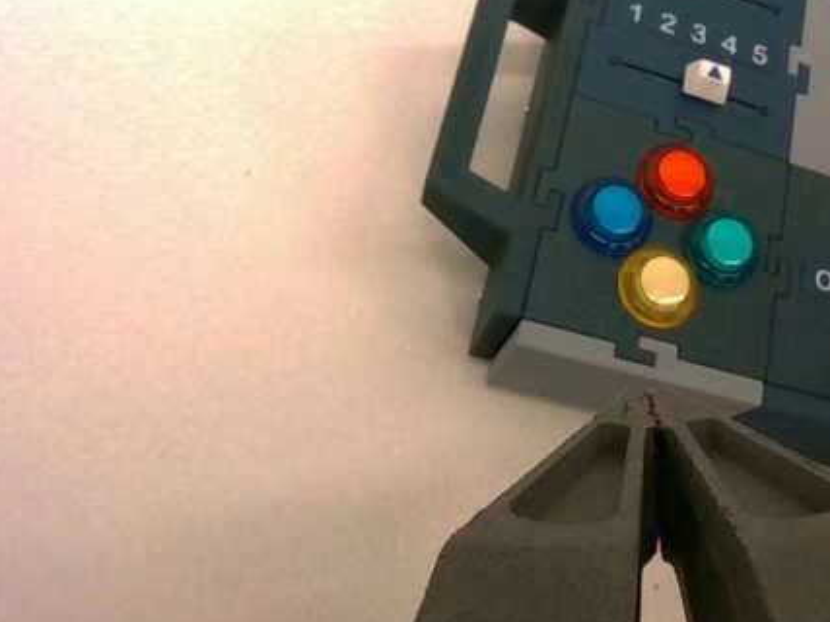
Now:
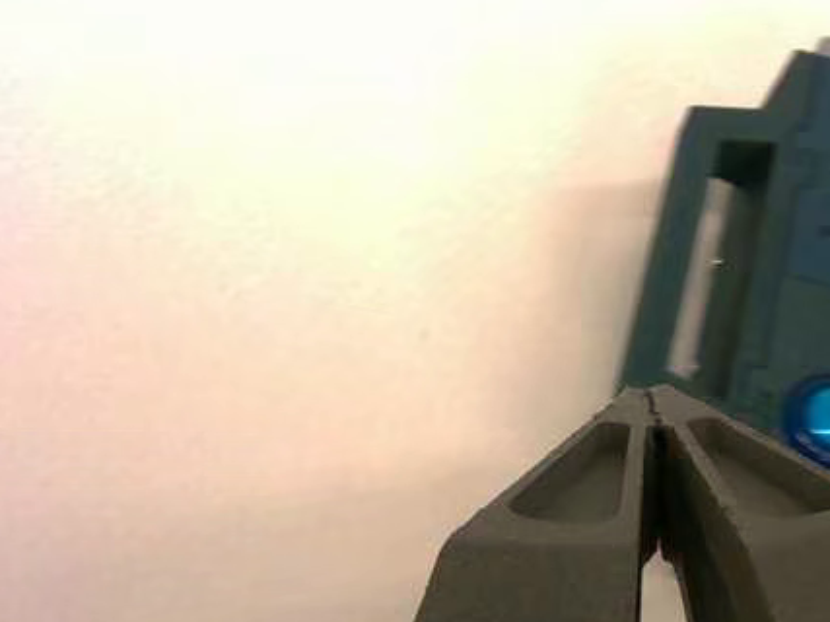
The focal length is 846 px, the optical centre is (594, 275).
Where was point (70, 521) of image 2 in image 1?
out of view
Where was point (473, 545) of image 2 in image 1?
on the gripper
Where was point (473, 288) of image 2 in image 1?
[295, 132]
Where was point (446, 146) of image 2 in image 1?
[268, 2]
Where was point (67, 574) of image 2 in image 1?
out of view
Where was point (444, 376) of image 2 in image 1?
[267, 211]
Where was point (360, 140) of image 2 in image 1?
out of view
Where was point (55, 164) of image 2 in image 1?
out of view
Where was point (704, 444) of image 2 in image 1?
on the gripper
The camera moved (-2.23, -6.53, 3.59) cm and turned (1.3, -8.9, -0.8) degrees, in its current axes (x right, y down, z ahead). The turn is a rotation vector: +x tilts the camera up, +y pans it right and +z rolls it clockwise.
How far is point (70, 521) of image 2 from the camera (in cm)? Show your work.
In image 1: out of view, so can't triangulate
Estimated depth ~ 32.4 cm
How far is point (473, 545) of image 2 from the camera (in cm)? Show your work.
In image 1: it moves with the camera, so can't triangulate
Estimated depth ~ 8.3 cm
